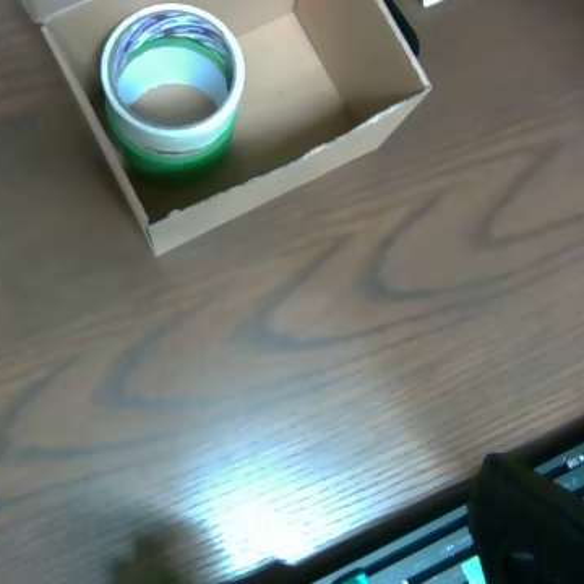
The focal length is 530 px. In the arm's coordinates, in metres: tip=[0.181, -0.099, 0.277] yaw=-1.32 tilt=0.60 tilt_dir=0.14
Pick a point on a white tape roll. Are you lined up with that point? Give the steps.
White tape roll: pixel (174, 47)
Spot straight below the gripper: (193, 395)
Error right in the picture ~ -0.018 m
Error up in the picture ~ 0.236 m
Picture right, in the arm's axes = (cos(yaw), sin(yaw)) = (cos(-1.32), sin(-1.32)) = (0.248, -0.969)
Picture up, in the arm's axes = (-sin(yaw), cos(yaw)) = (0.969, 0.248)
Move = error right * picture right + error up * picture up = -0.018 * (0.248, -0.969) + 0.236 * (0.969, 0.248) = (0.224, 0.076) m
Goal = tip + move = (0.181, -0.099) + (0.224, 0.076) = (0.405, -0.023) m
Distance to move = sqrt(0.224**2 + 0.076**2) = 0.237 m
Lined up (within 0.02 m)? 0.237 >= 0.02, so no
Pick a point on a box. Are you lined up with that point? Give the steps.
Box: pixel (336, 86)
Spot straight below the gripper: (193, 395)
Error right in the picture ~ 0.108 m
Error up in the picture ~ 0.238 m
Picture right, in the arm's axes = (cos(yaw), sin(yaw)) = (cos(-1.32), sin(-1.32)) = (0.248, -0.969)
Picture up, in the arm's axes = (-sin(yaw), cos(yaw)) = (0.969, 0.248)
Move = error right * picture right + error up * picture up = 0.108 * (0.248, -0.969) + 0.238 * (0.969, 0.248) = (0.257, -0.046) m
Goal = tip + move = (0.181, -0.099) + (0.257, -0.046) = (0.438, -0.145) m
Distance to move = sqrt(0.257**2 + (-0.046)**2) = 0.261 m
Lined up (within 0.02 m)? 0.261 >= 0.02, so no
